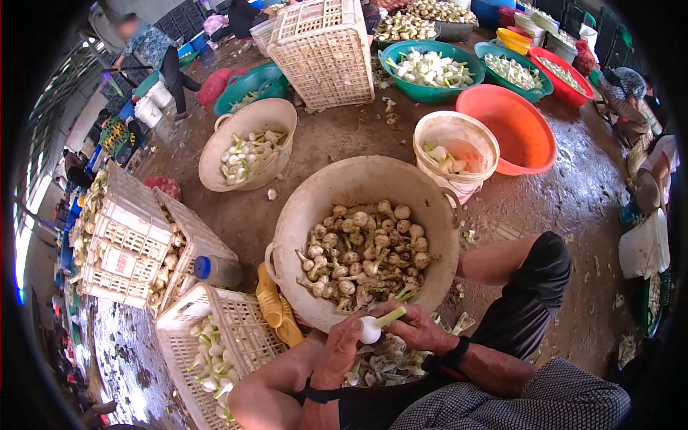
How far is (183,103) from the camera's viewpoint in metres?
1.425

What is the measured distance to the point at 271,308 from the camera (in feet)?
2.136

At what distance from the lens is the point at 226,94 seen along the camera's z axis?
115.7cm

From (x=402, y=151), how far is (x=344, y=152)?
0.254 metres

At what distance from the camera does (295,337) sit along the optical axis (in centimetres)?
66.9

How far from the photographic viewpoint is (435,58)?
0.926m

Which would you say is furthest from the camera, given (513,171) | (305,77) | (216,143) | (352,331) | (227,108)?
(227,108)

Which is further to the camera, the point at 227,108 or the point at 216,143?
the point at 227,108

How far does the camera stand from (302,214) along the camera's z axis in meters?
0.716

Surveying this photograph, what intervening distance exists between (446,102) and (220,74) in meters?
1.978

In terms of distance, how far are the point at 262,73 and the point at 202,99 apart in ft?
2.885

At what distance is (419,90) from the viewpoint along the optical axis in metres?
0.827

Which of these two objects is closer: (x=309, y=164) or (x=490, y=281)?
(x=490, y=281)

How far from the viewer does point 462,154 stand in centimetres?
73.4

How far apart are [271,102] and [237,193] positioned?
1.622ft

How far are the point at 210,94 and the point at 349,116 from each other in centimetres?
160.3

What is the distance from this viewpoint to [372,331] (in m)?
0.324

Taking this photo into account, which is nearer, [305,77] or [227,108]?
[305,77]

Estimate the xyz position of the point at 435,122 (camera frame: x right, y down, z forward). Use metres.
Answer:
(0.283, -0.332, 0.641)

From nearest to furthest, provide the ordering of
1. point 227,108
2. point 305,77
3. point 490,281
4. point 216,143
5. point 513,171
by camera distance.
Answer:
point 490,281 → point 513,171 → point 305,77 → point 216,143 → point 227,108

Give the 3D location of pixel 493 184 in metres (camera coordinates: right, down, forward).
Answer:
(0.581, -0.155, 0.748)

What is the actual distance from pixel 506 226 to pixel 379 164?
0.535 meters

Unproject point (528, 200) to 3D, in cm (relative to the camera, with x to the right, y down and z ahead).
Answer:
(75.3, -9.1, 70.0)
